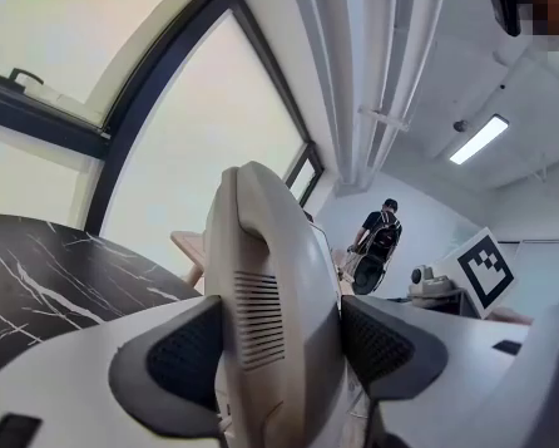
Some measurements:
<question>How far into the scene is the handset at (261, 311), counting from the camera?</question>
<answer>About 11 cm</answer>
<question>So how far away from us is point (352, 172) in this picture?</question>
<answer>About 291 cm</answer>
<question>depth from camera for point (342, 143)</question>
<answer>About 206 cm</answer>
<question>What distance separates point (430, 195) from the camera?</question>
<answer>About 311 cm</answer>
